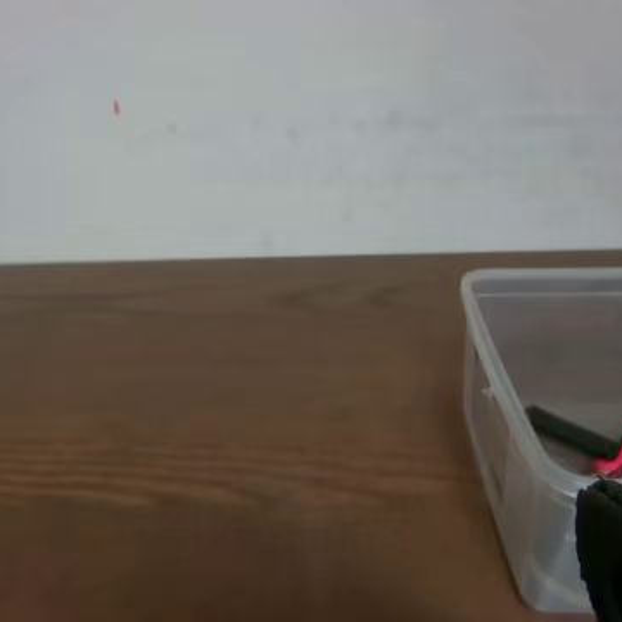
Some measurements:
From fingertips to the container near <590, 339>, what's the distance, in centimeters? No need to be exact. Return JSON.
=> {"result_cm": 36}
